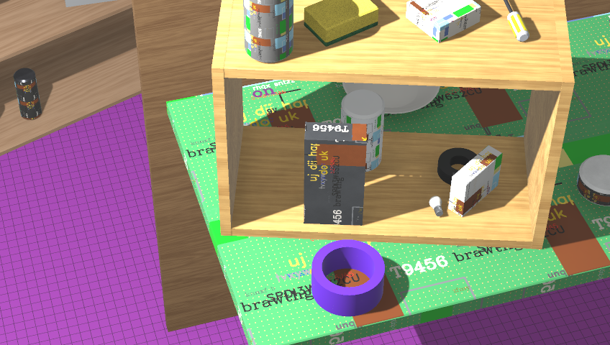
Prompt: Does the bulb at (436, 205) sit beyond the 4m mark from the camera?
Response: nope

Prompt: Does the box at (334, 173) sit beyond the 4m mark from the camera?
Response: nope

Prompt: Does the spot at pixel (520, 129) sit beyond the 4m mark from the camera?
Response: nope

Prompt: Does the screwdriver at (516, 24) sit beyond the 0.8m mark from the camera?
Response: yep

